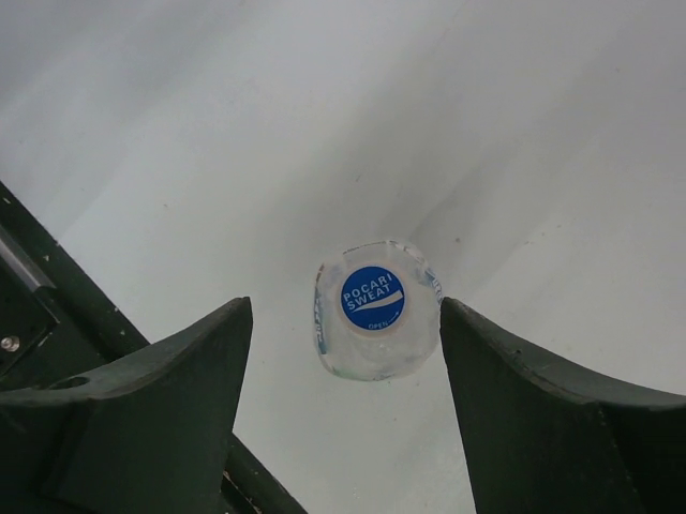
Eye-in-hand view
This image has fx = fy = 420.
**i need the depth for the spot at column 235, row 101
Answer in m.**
about 0.408 m

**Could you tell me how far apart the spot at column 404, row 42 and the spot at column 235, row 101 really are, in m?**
about 0.173 m

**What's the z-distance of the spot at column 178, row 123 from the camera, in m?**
about 0.411 m

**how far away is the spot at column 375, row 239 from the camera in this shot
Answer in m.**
about 0.363 m

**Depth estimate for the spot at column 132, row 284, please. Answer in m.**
about 0.383 m

